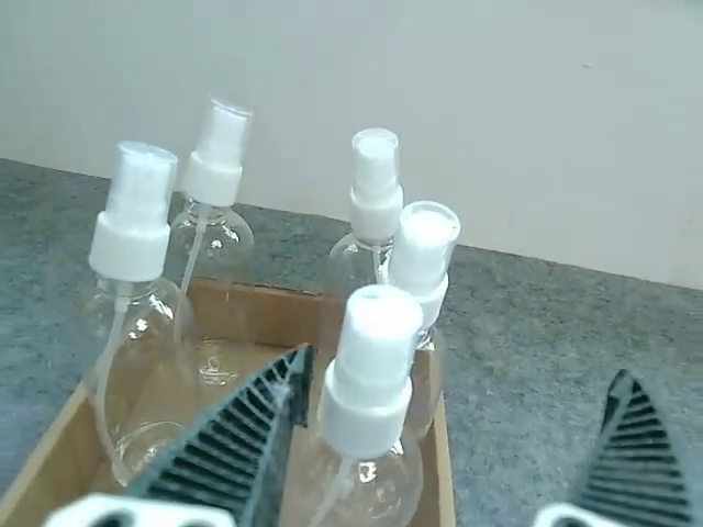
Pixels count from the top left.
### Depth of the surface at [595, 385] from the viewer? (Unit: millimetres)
The range from the camera to the surface at [595, 385] is 302 millimeters.

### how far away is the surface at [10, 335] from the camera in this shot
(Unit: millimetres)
The distance between the camera and the surface at [10, 335] comes out to 275 millimeters.

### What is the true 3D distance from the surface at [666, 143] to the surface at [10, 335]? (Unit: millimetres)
The real-world distance between the surface at [666, 143] and the surface at [10, 335] is approximately 446 millimeters.

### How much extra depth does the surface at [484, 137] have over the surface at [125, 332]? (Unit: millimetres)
From the camera, the surface at [484, 137] is more distant than the surface at [125, 332] by 204 millimeters.

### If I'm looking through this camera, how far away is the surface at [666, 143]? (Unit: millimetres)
Along the camera's viewing axis, the surface at [666, 143] is 365 millimeters out.

